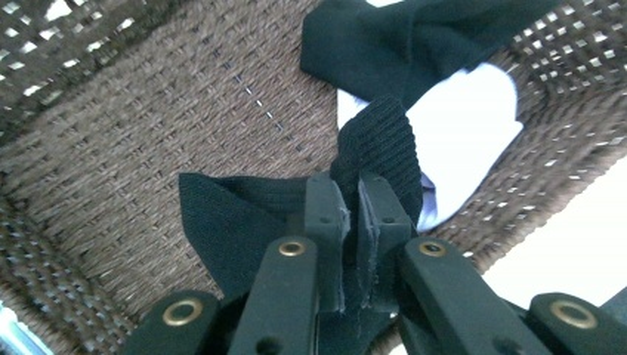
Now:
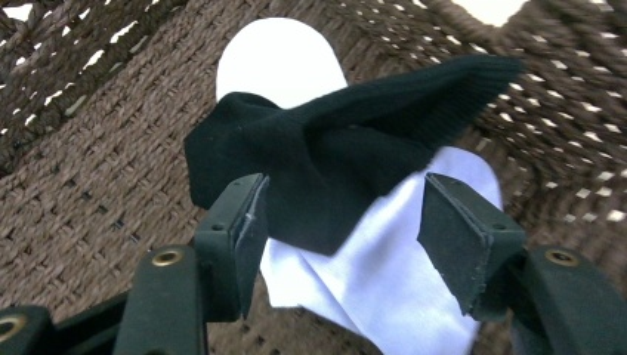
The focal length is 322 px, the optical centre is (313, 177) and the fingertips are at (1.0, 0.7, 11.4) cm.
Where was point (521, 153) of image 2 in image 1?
[539, 76]
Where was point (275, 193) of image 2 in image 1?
[371, 65]
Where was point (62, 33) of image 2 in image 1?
out of view
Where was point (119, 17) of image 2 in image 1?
out of view
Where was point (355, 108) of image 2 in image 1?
[444, 8]
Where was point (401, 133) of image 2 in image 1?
[468, 36]
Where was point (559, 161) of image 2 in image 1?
[565, 84]
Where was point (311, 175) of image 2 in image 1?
[403, 51]
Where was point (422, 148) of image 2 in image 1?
[478, 50]
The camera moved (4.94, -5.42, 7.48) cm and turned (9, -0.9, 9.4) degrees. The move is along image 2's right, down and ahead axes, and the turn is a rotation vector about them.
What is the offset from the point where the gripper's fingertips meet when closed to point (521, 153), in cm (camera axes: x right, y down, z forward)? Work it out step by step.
In image 1: (539, 76)
Lens distortion: small
Corrected for the turn = (539, 76) rotated by (-9, 0.9, -9.4) degrees = (522, 94)
Disparity in y = 94 - 153 = -59 px
Pixels from centre = 94 - 177 = -83 px
Depth = (focal length * move down - pixels from centre * move ahead) / disparity = (322 * (-5.42) - (-83) * 7.48) / (-59) = (-1745.24 - (-620.84)) / (-59) = -1124.4 / (-59) = 19.1 cm
Right of the camera = (x - centre x) * depth / focal length = (521 - 313) * 19.1 / 322 = 12.3 cm
Down from the camera = (y - centre y) * depth / focal length = (153 - 177) * 19.1 / 322 = -1.4 cm
From the fingertips = (right, down, depth) - fingertips = (12.3, -1.4, 19.1) - (1.0, 0.7, 11.4) = (11.3, -2.1, 7.7) cm
Would closing now pinch that exact spot? no
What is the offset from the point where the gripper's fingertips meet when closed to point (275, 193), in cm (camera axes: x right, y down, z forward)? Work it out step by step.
In image 1: (371, 65)
Lens distortion: small
Corrected for the turn = (371, 65) rotated by (-9, 0.9, -9.4) degrees = (359, 111)
Disparity in x = 359 - 275 = 84 px
Pixels from centre = 359 - 313 = 46 px
Depth = (focal length * move right - pixels from centre * move ahead) / disparity = (322 * 4.94 - 46 * 7.48) / 84 = (1590.68 - 344.08) / 84 = 1246.6 / 84 = 14.8 cm
Right of the camera = (x - centre x) * depth / focal length = (275 - 313) * 14.8 / 322 = -1.7 cm
Down from the camera = (y - centre y) * depth / focal length = (193 - 177) * 14.8 / 322 = 0.7 cm
From the fingertips = (right, down, depth) - fingertips = (-1.7, 0.7, 14.8) - (1.0, 0.7, 11.4) = (-2.7, 0.0, 3.4) cm
Would closing now pinch that exact spot? no
